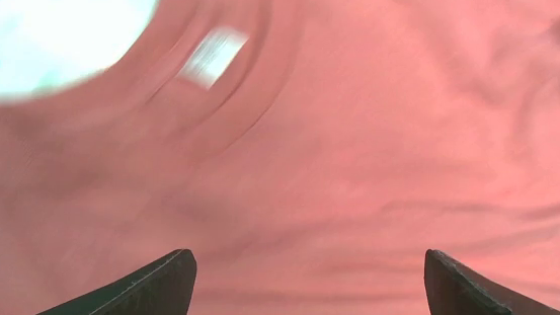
Between the small white label near (216, 52) and the t-shirt near (407, 105), what's the distance in inches?
around 5 inches

At what distance from the camera does the small white label near (216, 52) appear in inches?
around 9 inches

distance from camera to the t-shirt near (407, 105) in inches?
around 11 inches

